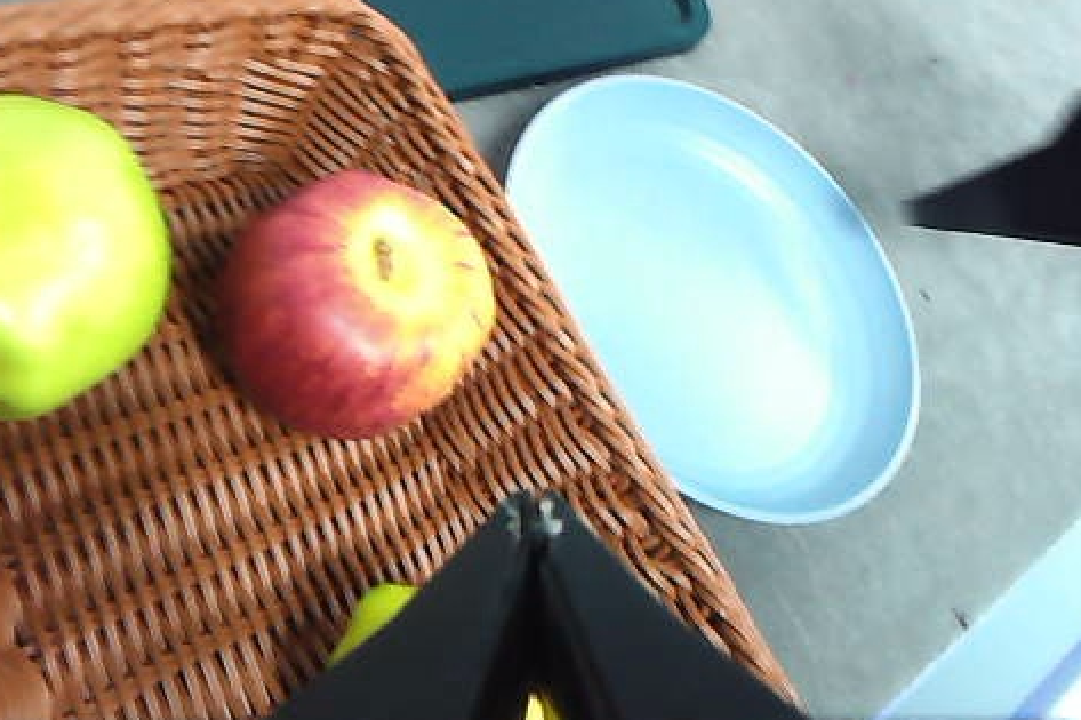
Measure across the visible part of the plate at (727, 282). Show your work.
Real span ~ 20.4 cm
Edges: (606, 78), (860, 504)
Span in pixels = sqrt((860 - 606)**2 + (504 - 78)**2) = 496 px
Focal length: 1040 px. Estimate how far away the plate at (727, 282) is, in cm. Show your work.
Depth = focal length * real span / span in pixels = 1040 * 20.4 / 496 = 42.8 cm
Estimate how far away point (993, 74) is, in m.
0.657
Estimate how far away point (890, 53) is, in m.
0.610
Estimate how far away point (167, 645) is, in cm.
27.4
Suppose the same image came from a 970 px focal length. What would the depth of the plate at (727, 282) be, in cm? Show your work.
Depth = focal length * real span / span in pixels = 970 * 20.4 / 496 = 39.9 cm
